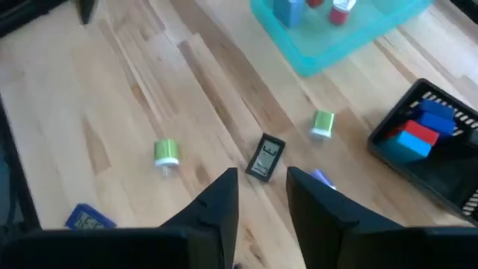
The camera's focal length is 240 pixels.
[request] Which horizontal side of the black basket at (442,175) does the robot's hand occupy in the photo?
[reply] Left.
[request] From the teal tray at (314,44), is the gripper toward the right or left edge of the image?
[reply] Left.
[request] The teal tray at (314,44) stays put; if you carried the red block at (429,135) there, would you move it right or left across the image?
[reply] Left.
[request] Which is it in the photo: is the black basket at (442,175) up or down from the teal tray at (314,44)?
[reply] Down.
